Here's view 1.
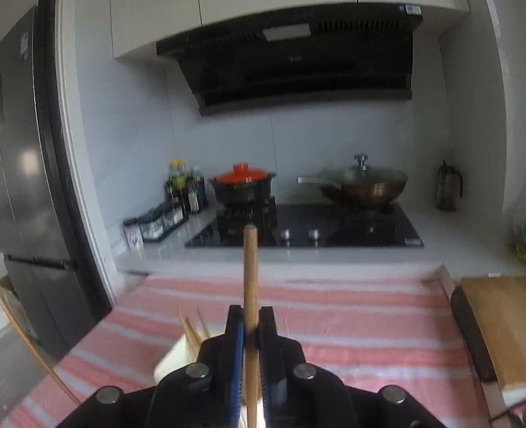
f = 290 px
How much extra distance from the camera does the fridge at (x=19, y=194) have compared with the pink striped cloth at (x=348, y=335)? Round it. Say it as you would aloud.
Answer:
fifteen inches
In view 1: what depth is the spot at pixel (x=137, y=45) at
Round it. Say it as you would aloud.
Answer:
thirty-three inches
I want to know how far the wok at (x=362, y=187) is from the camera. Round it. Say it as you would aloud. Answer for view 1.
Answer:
thirty-two inches
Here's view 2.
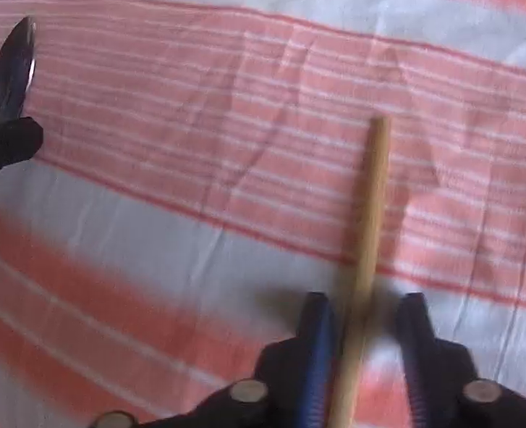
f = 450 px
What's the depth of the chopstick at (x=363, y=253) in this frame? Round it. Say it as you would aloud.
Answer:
five inches
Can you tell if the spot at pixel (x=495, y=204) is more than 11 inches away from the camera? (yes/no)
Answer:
no
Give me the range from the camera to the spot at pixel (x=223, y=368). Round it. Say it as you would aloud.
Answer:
five inches
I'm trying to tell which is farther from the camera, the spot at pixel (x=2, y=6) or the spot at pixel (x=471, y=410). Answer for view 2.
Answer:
the spot at pixel (x=2, y=6)
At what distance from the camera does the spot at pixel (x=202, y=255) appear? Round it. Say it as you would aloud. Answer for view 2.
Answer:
five inches
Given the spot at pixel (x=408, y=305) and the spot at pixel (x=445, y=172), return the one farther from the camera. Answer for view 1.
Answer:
the spot at pixel (x=445, y=172)
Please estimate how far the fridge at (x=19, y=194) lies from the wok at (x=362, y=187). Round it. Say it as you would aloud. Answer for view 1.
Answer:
fifty-two inches
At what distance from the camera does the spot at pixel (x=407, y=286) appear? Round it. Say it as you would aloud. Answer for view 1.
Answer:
twenty-six inches
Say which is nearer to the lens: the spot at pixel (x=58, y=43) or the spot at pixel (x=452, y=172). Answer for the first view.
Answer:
the spot at pixel (x=58, y=43)
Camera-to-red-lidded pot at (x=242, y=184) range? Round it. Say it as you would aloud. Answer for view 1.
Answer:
thirty-eight inches
